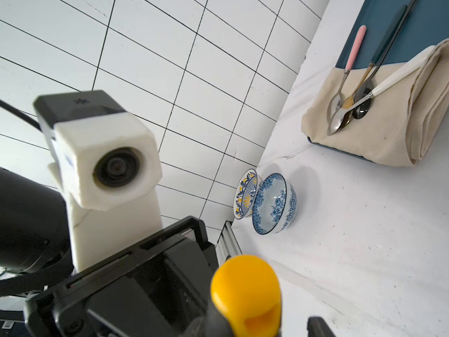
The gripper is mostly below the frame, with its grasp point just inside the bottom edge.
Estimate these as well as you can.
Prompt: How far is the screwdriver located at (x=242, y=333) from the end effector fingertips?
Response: Roughly 3.1cm.

